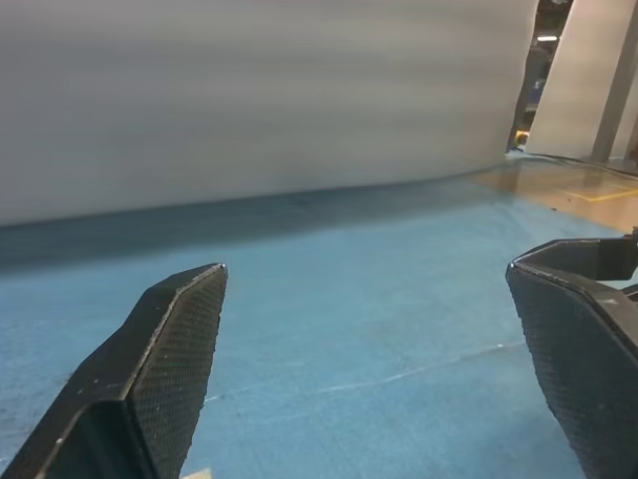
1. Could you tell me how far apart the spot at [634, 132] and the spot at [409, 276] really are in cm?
around 95.8 cm
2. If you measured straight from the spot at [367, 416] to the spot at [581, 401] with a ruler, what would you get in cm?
around 17.6 cm
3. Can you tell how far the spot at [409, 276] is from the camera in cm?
around 39.8 cm
